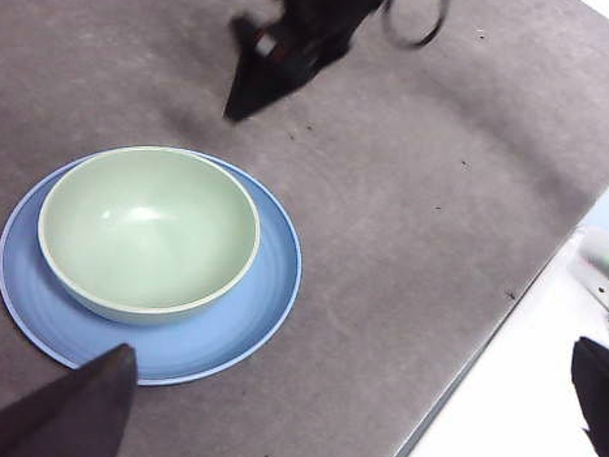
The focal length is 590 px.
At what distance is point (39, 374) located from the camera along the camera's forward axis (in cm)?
38.8

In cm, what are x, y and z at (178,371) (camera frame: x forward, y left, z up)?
(40.1, 8.2, -9.4)

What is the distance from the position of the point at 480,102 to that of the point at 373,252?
290mm

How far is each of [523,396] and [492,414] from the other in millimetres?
35

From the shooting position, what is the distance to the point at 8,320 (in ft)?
1.33

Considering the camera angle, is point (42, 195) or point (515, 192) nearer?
point (42, 195)

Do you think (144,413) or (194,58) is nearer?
(144,413)

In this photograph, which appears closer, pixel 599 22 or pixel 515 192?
pixel 515 192

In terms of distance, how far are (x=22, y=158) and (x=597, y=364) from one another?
1.559 ft

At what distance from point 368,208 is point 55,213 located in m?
0.26

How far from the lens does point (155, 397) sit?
0.39 m

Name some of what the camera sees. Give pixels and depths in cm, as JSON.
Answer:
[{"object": "plate", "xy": [261, 306], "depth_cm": 44.1}, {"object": "bowl", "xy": [145, 229], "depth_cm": 45.8}]

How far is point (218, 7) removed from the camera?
0.68 m

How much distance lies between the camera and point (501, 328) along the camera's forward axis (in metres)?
0.49

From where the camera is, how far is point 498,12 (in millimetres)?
836

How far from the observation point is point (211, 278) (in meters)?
0.43

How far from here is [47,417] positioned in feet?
0.32

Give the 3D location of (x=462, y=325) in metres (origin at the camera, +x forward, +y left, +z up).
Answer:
(0.480, -0.130, -0.080)
